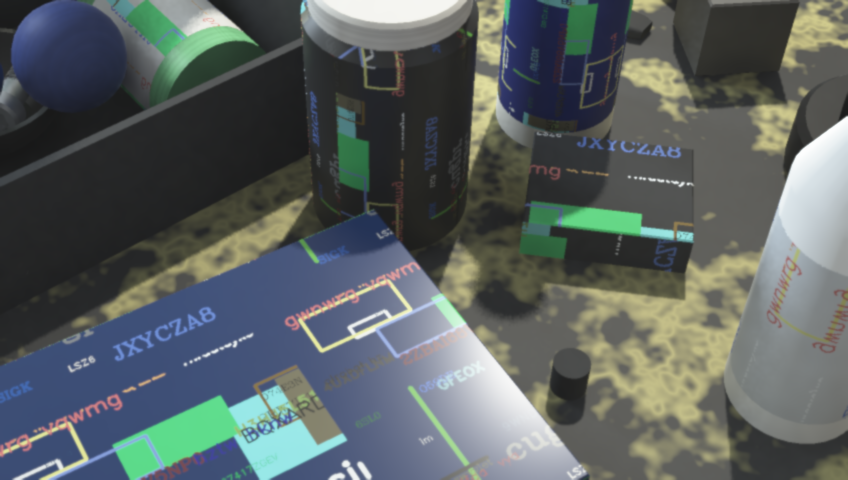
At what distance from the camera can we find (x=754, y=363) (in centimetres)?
53.3

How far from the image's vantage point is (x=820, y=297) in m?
0.482

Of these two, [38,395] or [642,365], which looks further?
[642,365]

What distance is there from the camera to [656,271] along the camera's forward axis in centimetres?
61.6

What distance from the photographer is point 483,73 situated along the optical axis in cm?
71.9

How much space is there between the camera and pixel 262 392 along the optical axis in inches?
18.90

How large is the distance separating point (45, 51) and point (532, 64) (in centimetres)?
24.3

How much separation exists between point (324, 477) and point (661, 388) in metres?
0.186

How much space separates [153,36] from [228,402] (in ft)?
0.779

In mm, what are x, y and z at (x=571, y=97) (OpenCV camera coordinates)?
(77, -75, 644)

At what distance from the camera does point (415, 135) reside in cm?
55.7

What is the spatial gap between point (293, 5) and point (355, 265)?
0.642 feet

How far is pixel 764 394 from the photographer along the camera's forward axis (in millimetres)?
537

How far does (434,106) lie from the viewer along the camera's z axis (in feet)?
1.802

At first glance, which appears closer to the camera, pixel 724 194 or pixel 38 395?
pixel 38 395

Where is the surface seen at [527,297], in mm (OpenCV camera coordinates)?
(51, 28, 603)

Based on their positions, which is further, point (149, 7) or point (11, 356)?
point (149, 7)
